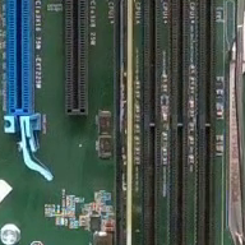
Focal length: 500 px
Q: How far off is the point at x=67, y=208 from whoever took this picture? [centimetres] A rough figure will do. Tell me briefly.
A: Looking through the camera, the point at x=67, y=208 is about 19cm away.
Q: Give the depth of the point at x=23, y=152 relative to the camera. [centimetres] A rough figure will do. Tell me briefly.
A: Measured from the camera, the point at x=23, y=152 is 17cm away.
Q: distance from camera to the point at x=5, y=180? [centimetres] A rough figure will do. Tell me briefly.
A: The point at x=5, y=180 sits 19cm from the camera.
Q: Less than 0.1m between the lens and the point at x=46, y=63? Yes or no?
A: no
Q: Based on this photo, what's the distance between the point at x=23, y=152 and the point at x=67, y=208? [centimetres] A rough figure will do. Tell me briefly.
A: The distance from the point at x=23, y=152 to the point at x=67, y=208 is 3cm.
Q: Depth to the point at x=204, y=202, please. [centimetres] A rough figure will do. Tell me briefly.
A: In camera coordinates, the point at x=204, y=202 has a depth of 19cm.
